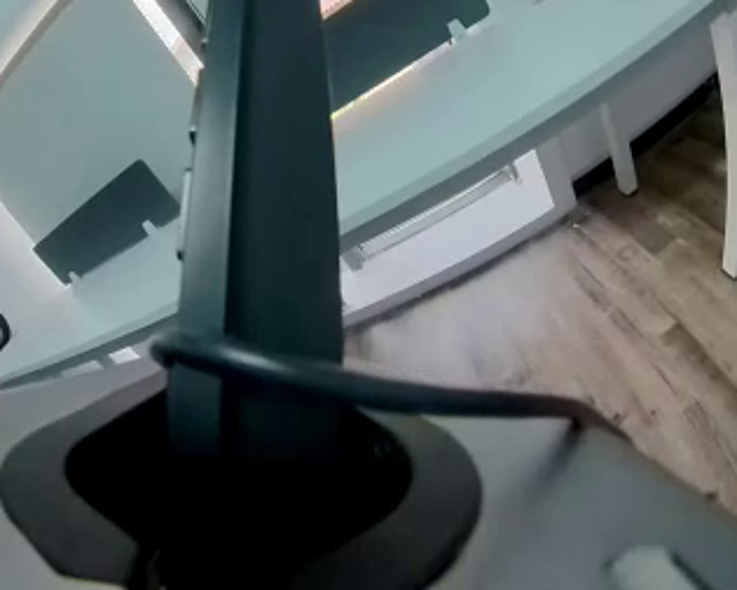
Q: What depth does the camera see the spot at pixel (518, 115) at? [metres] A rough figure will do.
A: 0.38 metres
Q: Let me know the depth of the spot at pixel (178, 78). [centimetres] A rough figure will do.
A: 68 centimetres
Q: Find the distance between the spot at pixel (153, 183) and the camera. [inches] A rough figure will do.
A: 32 inches
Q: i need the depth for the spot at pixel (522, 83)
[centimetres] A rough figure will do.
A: 41 centimetres
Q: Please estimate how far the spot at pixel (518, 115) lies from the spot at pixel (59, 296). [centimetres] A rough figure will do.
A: 126 centimetres
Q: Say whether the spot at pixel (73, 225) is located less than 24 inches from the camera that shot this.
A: no
